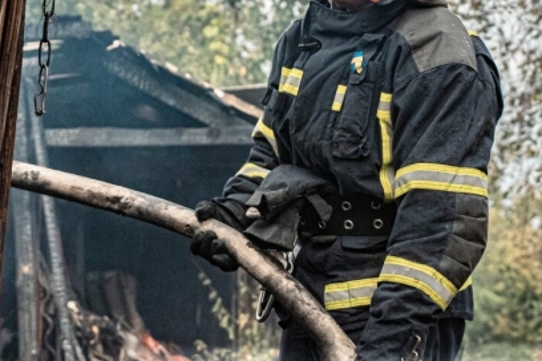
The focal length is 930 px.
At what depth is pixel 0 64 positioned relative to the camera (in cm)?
269

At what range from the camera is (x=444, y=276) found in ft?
9.31

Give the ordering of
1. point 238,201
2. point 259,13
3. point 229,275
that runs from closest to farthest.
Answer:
point 238,201
point 229,275
point 259,13

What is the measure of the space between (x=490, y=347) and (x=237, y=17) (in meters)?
7.60

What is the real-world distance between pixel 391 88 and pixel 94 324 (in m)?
6.03

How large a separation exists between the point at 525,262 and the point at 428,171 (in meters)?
8.09

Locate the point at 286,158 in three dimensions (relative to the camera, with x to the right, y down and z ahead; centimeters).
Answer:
(6, -9, 364)

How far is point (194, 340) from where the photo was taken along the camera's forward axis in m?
9.72

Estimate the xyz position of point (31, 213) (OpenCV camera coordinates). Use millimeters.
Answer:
(-2152, 297, 8229)

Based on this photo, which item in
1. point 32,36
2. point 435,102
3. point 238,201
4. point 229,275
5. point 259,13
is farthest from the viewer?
point 259,13

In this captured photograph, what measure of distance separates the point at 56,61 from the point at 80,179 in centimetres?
460

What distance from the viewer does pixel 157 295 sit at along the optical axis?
385 inches

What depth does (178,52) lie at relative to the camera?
1885cm

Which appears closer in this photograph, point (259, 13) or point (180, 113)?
point (180, 113)

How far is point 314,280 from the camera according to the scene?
3273 mm

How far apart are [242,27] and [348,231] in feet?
49.1

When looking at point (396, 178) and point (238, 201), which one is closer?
point (396, 178)

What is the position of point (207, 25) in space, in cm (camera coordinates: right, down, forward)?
(-123, -303, 1799)

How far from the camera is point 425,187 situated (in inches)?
113

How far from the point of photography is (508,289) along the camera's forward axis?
18.7 metres

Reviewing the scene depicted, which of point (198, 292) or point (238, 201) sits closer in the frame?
point (238, 201)

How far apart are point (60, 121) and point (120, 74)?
43.2 inches

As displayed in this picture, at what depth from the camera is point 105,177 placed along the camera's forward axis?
29.7 ft
